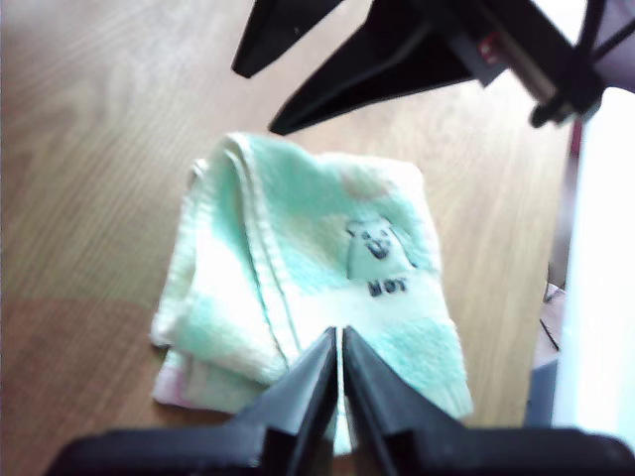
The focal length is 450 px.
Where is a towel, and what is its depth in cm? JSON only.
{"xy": [299, 243], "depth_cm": 19.7}
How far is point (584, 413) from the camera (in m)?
0.244
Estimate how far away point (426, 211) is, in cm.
22.5
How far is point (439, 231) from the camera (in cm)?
27.1
